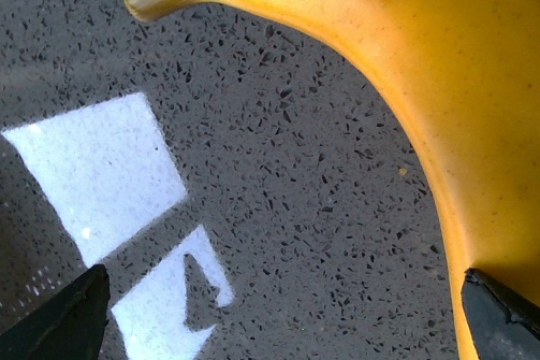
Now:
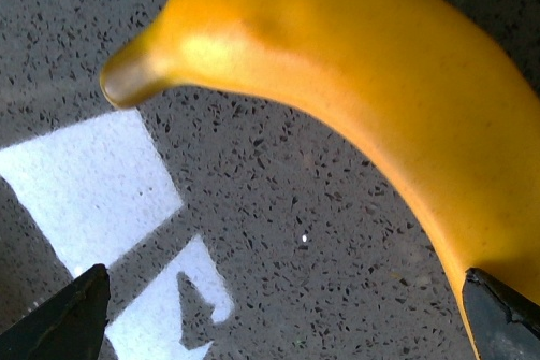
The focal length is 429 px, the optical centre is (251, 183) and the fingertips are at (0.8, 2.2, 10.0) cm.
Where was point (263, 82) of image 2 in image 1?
[296, 5]
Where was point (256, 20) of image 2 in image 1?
out of view
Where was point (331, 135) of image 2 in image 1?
[365, 86]
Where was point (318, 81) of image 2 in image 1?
[356, 10]
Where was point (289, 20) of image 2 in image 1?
out of view
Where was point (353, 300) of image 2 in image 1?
[378, 268]
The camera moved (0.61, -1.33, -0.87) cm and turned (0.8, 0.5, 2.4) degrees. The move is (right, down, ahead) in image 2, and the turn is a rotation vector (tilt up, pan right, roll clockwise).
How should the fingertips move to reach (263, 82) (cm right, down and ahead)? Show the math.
Same point in image 1: (296, 5)
Lens distortion: small
With the camera's turn undone = (296, 5) rotated by (-0.8, -0.5, -2.4) degrees = (285, 10)
Parallax in y = 10 - 82 = -72 px
Pixels from centre = 10 - 183 = -173 px
Depth = (focal length * move down - pixels from centre * move ahead) / parallax = (429 * (-1.33) - (-173) * (-0.87)) / (-72) = (-570.57 - 150.51) / (-72) = -721.08 / (-72) = 10.0 cm
Right of the camera = (x - centre x) * depth / focal length = (263 - 251) * 10.0 / 429 = 0.3 cm
Down from the camera = (y - centre y) * depth / focal length = (82 - 183) * 10.0 / 429 = -2.4 cm
Offset = (right, down, depth) - fingertips = (0.3, -2.4, 10.0) - (0.8, 2.2, 10.0) = (-0.5, -4.6, 0.0) cm
Would the fingertips close on that exact spot? no
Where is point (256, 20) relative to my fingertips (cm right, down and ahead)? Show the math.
Same point in image 1: out of view, so can't triangulate
Depth: about 9.5 cm
Right of the camera = (x - centre x) * depth / focal length = (256 - 251) * 9.5 / 429 = 0.1 cm
Down from the camera = (y - centre y) * depth / focal length = (20 - 183) * 9.5 / 429 = -3.6 cm
Offset = (right, down, depth) - fingertips = (0.1, -3.6, 9.5) - (0.8, 2.2, 10.0) = (-0.7, -5.8, -0.5) cm
Would the fingertips close on that exact spot? no
